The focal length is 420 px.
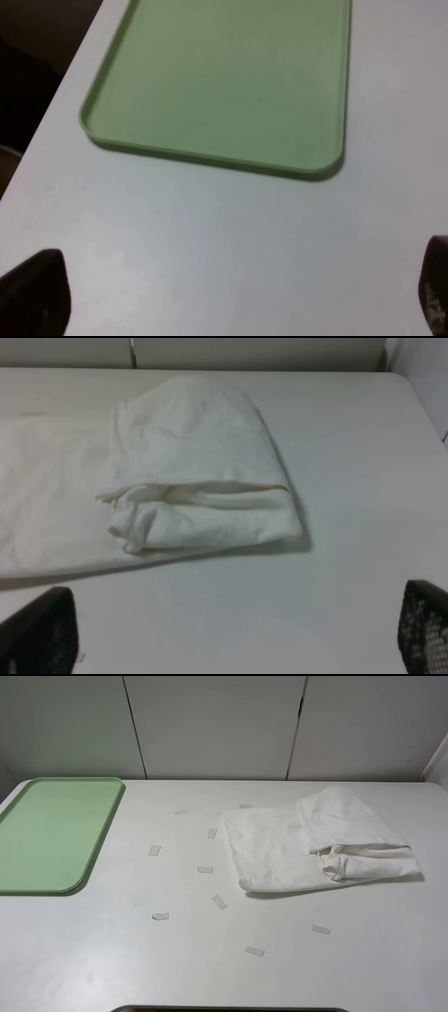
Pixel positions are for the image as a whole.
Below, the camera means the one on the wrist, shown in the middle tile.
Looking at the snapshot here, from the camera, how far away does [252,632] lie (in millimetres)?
380

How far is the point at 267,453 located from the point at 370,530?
152mm

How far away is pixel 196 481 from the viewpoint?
1.498 ft

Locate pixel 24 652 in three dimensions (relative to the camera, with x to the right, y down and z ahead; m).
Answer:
(-0.042, 0.031, 0.091)

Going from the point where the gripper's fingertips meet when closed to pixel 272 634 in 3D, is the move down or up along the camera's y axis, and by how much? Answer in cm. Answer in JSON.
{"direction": "down", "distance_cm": 8.2}

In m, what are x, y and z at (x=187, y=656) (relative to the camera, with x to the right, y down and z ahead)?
(-0.030, 0.128, 0.365)

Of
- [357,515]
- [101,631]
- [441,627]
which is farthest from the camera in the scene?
[357,515]

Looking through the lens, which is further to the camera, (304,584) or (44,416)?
(44,416)

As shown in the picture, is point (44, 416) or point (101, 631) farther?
point (44, 416)

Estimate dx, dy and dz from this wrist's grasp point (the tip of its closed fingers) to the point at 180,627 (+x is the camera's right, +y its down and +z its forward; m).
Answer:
(-0.043, 0.076, 0.264)

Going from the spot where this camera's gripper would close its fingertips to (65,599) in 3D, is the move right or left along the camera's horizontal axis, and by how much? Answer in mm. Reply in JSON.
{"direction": "left", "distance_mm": 46}

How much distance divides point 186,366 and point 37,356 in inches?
8.98

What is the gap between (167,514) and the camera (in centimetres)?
44.5

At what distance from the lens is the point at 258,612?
39.3cm

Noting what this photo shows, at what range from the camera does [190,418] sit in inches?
22.02

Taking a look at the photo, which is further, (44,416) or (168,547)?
(44,416)

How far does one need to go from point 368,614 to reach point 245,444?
0.252 meters

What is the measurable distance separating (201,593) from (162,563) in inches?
2.14

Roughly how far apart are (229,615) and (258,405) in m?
0.332

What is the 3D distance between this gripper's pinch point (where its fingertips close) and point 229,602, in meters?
0.286

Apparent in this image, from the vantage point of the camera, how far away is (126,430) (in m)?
0.546

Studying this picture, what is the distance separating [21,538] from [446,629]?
1.386 feet

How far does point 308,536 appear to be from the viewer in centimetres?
45.1

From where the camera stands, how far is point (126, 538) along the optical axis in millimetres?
428

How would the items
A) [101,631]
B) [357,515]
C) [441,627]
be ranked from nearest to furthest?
[441,627], [101,631], [357,515]

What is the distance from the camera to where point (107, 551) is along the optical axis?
0.426 metres

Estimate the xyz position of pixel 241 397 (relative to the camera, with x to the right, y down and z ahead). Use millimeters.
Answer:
(27, -158, 601)
